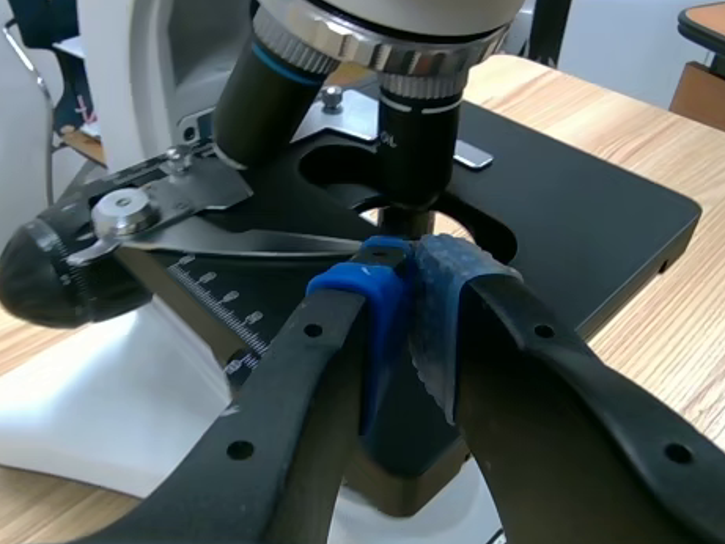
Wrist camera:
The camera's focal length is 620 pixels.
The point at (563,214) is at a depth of 18.3 cm.
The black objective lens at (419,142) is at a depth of 16.2 cm.
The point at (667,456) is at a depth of 7.1 cm.
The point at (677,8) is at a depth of 156.5 cm.
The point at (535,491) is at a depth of 9.0 cm.
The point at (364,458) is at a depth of 12.6 cm.
